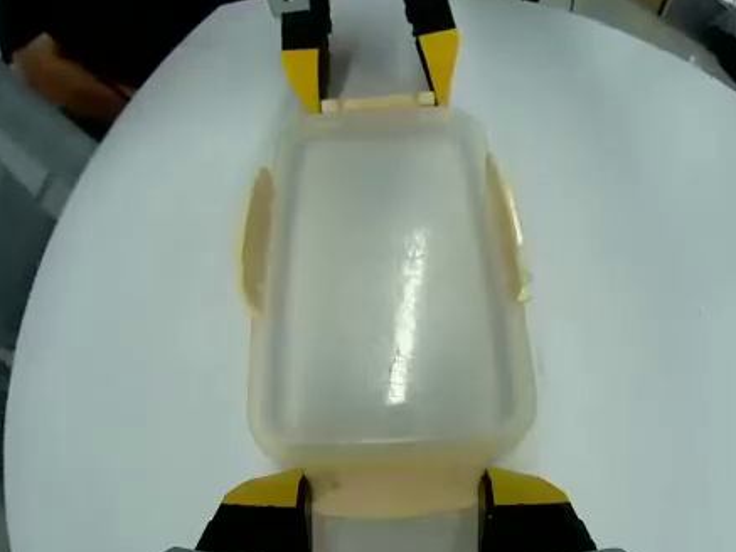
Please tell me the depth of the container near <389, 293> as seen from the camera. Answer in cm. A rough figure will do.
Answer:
Approximately 14 cm.
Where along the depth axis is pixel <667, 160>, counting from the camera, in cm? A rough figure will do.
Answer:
Approximately 19 cm.
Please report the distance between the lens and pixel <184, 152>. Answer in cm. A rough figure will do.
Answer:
Approximately 21 cm.
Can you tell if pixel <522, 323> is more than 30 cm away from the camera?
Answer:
No.
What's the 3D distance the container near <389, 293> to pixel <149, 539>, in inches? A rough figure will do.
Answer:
Approximately 7 in.
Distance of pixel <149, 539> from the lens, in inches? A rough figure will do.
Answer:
Approximately 4 in.
